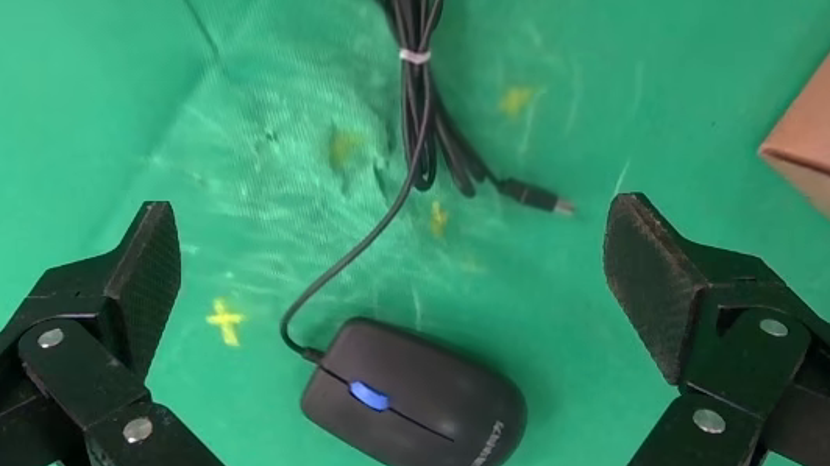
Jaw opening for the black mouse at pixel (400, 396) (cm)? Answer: 6
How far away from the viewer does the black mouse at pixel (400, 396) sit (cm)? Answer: 28
